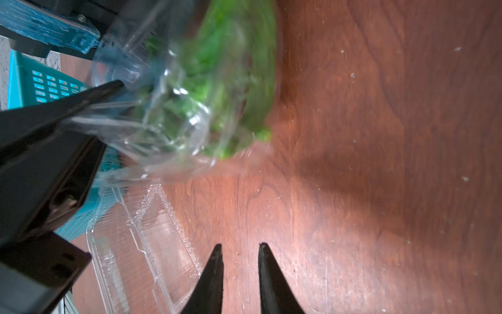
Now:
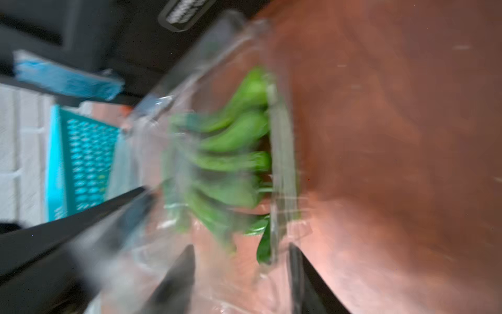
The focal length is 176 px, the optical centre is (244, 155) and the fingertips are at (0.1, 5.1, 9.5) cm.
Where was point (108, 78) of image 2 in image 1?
[82, 26]
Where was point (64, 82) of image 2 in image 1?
[28, 21]
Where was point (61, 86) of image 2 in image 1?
[23, 26]
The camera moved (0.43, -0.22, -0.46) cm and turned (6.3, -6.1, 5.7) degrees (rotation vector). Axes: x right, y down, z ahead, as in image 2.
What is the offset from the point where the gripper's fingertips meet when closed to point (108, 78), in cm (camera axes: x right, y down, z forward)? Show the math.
Same point in image 1: (82, 26)
Lens distortion: small
Without the rotation = (82, 26) rotated by (-6.3, 6.1, -5.7) degrees = (113, 76)
Disparity in x = 113 - 108 = 5 px, too small to triangulate
Depth ~ 17.0 cm
Right of the camera ~ -13.2 cm
Down from the camera ~ -6.9 cm
Offset = (right, down, depth) - fingertips = (-13.2, -6.9, 17.0) - (0.1, 5.1, 9.5) = (-13.3, -12.0, 7.5) cm
If I closed now, would that point be between the fingertips? no
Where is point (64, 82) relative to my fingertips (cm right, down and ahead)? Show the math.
Same point in image 1: (28, 21)
Lens distortion: small
Without the rotation = (28, 21) rotated by (-6.3, 6.1, -5.7) degrees = (72, 79)
Disparity in x = 72 - 64 = 8 px, too small to triangulate
Depth ~ 16.0 cm
Right of the camera ~ -16.4 cm
Down from the camera ~ -6.2 cm
Offset = (right, down, depth) - fingertips = (-16.4, -6.2, 16.0) - (0.1, 5.1, 9.5) = (-16.5, -11.3, 6.5) cm
If I closed now, would that point be between the fingertips? no
